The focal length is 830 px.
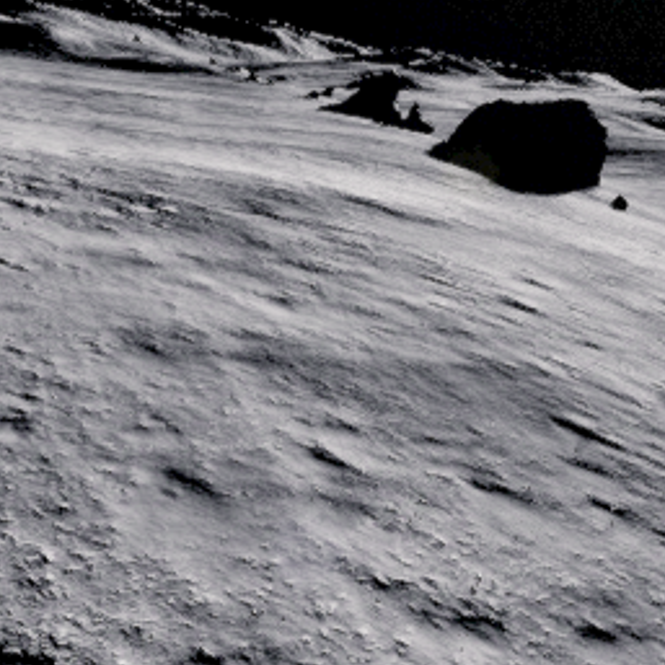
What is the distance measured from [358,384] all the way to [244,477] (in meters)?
3.86

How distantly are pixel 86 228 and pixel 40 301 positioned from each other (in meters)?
5.72

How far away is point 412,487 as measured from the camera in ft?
34.2

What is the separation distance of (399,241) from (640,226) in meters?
31.5

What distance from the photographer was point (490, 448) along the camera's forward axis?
12.1m

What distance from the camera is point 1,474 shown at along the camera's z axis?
29.6 feet

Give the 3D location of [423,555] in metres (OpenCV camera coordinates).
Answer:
(1.02, 2.43, 8.97)

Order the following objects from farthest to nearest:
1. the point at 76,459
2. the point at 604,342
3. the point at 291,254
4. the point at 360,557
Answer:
1. the point at 291,254
2. the point at 604,342
3. the point at 76,459
4. the point at 360,557

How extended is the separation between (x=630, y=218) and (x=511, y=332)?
132 feet

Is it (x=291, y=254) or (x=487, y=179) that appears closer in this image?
(x=291, y=254)

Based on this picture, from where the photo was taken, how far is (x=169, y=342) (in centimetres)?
1333

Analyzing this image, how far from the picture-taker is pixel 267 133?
58.8 meters

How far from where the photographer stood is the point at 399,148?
59.8 meters

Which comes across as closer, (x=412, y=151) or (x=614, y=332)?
(x=614, y=332)

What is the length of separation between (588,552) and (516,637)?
2344 mm

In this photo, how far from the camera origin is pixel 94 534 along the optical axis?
828 centimetres

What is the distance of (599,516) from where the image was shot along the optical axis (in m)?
10.9

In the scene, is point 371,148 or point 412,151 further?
point 412,151

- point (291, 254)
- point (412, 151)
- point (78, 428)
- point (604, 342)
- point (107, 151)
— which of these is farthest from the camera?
point (412, 151)

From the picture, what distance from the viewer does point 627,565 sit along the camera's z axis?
9828mm

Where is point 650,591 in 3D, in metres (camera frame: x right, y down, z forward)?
(3.75, 3.03, 9.39)

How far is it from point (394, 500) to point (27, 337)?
617cm

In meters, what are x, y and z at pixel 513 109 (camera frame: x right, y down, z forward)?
(15.50, -18.80, 69.01)
